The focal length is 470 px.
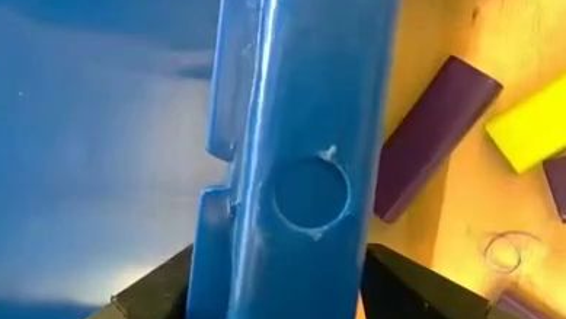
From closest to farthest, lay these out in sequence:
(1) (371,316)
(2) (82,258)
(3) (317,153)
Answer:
(3) (317,153), (1) (371,316), (2) (82,258)

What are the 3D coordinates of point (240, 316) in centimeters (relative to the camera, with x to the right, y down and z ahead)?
(-0.6, 2.2, 6.6)

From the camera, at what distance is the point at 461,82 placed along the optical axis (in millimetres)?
130

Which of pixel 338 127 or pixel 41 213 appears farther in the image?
pixel 41 213

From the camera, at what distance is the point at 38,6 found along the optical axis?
154 millimetres

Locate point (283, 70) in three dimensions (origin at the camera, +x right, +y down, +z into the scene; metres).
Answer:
(0.000, -0.012, 0.065)

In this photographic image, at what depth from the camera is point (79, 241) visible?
0.488 ft

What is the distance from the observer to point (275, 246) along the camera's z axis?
6.5 centimetres

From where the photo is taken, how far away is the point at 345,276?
0.066 m

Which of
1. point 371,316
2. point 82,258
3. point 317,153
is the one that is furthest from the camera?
point 82,258

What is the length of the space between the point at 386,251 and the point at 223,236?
1.64 inches

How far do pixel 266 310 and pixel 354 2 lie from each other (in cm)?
4.4

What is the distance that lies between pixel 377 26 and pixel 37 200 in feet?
0.427

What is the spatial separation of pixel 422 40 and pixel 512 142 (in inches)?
1.50

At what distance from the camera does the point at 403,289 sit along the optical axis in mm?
83

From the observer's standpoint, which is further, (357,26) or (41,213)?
(41,213)

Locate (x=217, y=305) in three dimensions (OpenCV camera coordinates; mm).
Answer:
(-10, 22, 71)

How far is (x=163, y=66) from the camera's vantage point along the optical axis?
15.3 centimetres

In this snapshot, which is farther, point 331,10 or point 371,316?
point 371,316

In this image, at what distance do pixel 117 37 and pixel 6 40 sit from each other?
3.8cm

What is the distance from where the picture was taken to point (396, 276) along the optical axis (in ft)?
0.286

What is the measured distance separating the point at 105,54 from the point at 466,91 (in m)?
0.111

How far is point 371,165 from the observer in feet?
0.216
